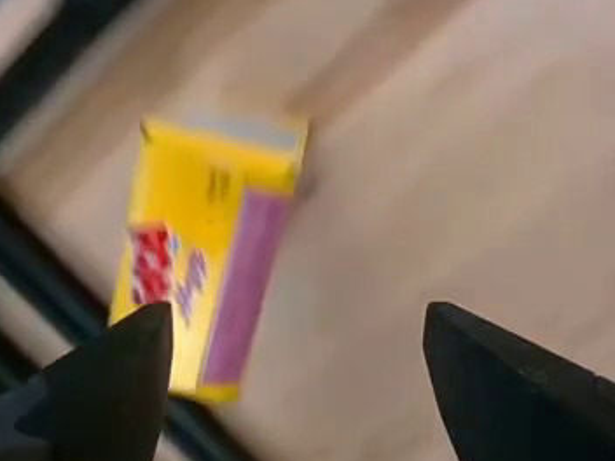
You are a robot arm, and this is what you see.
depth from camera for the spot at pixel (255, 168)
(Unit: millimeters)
137 mm
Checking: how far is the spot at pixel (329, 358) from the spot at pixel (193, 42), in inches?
6.6 in
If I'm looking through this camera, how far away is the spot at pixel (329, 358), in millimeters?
292 mm
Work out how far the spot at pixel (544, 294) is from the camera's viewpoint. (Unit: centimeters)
28.0 cm
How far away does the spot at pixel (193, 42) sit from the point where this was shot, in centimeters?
25.0 cm
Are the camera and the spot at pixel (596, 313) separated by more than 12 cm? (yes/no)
yes
